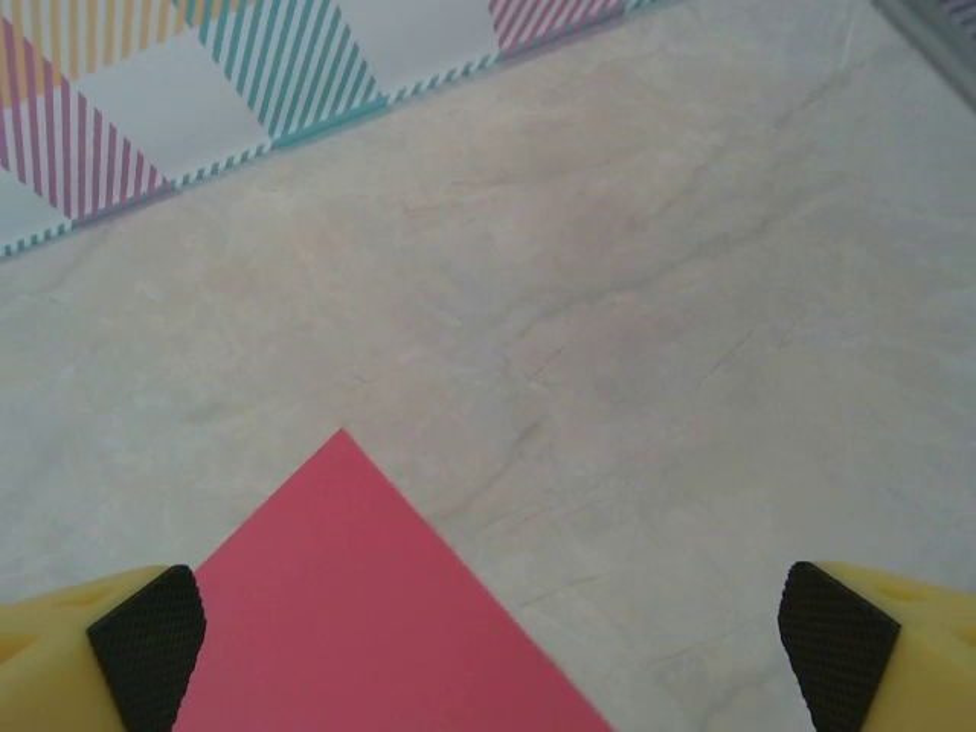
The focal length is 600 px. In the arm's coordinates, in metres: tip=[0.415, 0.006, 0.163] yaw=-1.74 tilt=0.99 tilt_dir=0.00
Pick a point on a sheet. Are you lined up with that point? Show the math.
Sheet: at (366, 610)
Spot straight below the gripper: (595, 654)
Offset right in the image ≈ -0.096 m
Offset up in the image ≈ 0.019 m
Image right, in the arm's axes = (cos(yaw), sin(yaw)) = (cos(-1.74), sin(-1.74)) = (-0.168, -0.986)
Image up, in the arm's axes = (-sin(yaw), cos(yaw)) = (0.986, -0.168)
Move = offset right × image right + offset up × image up = -0.096 × (-0.168, -0.986) + 0.019 × (0.986, -0.168) = (0.035, 0.091) m
New position = tip + move = (0.415, 0.006) + (0.035, 0.091) = (0.450, 0.097) m
Length of the move = √(0.035² + 0.091²) = 0.097 m
Lined up (within 0.02 m)? 0.097 ≥ 0.02, so no
